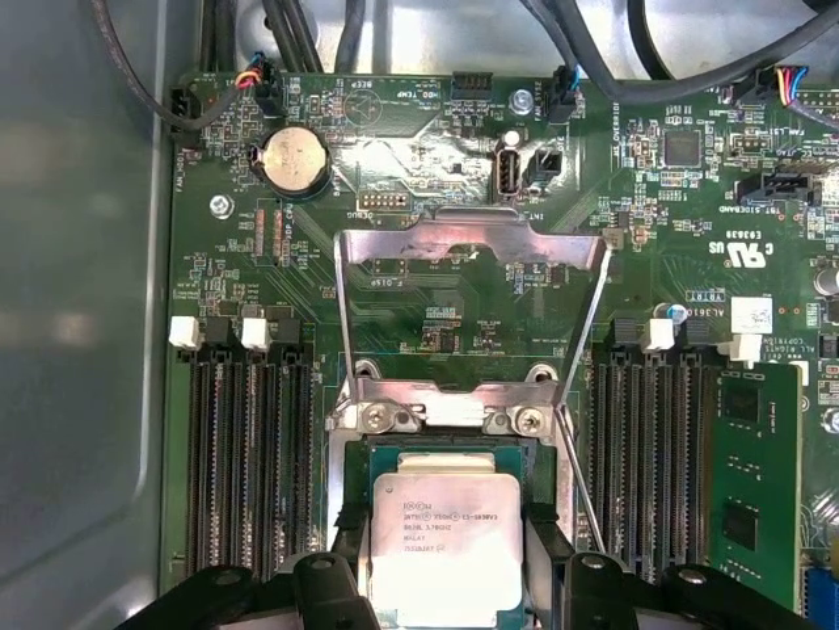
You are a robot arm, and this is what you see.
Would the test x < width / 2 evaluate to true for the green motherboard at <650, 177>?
no

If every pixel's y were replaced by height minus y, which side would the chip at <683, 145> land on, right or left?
right

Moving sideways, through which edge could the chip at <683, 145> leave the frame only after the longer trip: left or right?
left

